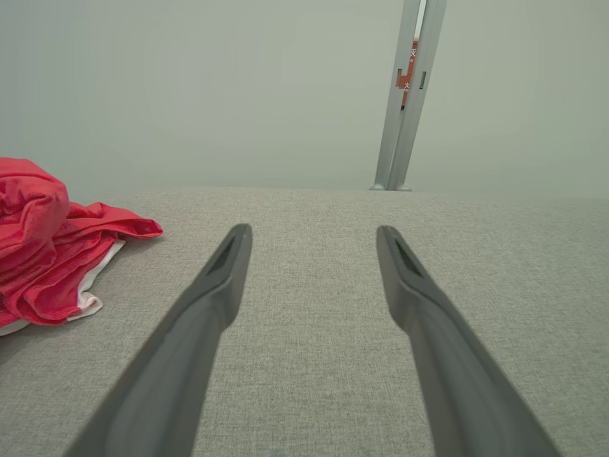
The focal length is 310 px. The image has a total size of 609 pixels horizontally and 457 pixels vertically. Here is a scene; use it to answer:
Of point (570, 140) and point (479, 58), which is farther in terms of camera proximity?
point (570, 140)

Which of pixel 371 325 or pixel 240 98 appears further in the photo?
pixel 240 98

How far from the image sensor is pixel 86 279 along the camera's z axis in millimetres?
257

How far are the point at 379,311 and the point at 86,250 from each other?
248 mm

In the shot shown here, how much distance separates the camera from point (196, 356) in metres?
0.067

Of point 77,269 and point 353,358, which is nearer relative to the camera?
point 353,358

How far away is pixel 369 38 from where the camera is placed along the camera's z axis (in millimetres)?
584

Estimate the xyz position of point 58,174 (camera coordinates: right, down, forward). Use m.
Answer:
(-0.587, -0.130, 0.720)

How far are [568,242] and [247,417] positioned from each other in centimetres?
37.6

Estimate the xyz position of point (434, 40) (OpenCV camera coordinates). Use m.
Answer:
(0.254, -0.367, 0.588)

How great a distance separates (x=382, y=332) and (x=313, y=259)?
0.309ft

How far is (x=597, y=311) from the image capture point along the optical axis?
0.836ft

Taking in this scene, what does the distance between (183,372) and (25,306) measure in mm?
224

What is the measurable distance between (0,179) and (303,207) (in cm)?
27.7

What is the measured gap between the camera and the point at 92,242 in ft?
0.880

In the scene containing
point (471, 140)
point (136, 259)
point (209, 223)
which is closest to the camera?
point (136, 259)

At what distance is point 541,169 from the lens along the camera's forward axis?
2.429ft

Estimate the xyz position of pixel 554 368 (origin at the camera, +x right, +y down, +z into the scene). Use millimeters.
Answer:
(172, 97, 211)

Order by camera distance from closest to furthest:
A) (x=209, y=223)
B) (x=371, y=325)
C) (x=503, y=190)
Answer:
1. (x=371, y=325)
2. (x=209, y=223)
3. (x=503, y=190)

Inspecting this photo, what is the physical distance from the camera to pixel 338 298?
10.09 inches

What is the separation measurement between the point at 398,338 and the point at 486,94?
0.638 metres

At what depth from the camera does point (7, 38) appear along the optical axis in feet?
1.837

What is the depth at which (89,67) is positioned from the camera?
59.7 cm
